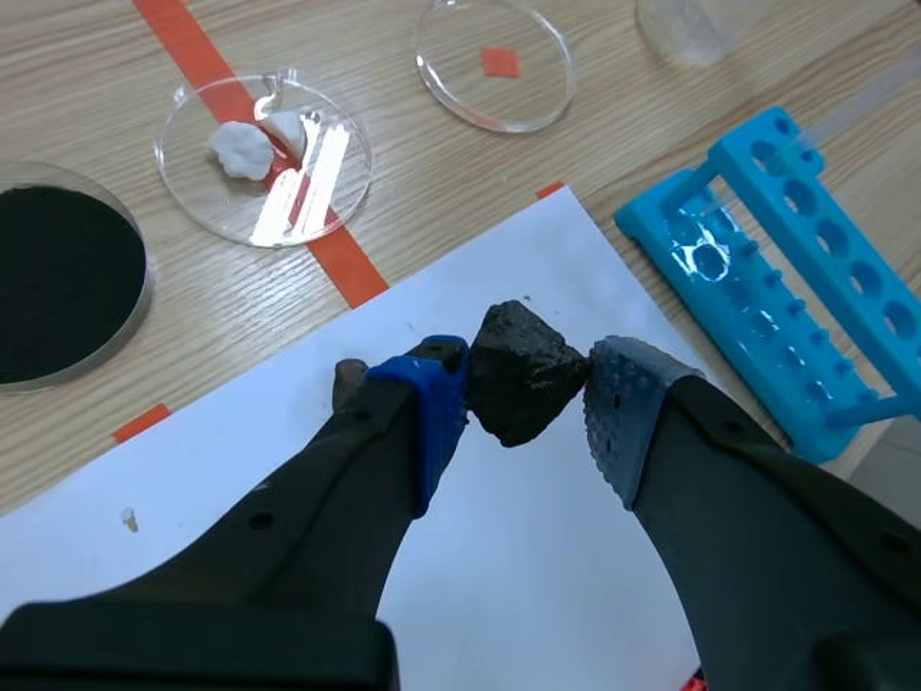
Between the white paper and the petri dish near <458, 29>, the one lying at greater depth is the petri dish.
The real width of the small dark mineral near <525, 373> is roughly 2.7 centimetres.
The vector from the white paper near <528, 583> to the small dark mineral near <525, 373> has a length of 13.5 centimetres.
The petri dish near <458, 29> lies at a distance from the blue rack near <810, 387> of about 27.2 centimetres.
By my estimate, the small dark mineral near <525, 373> is 12.9 centimetres from the camera.
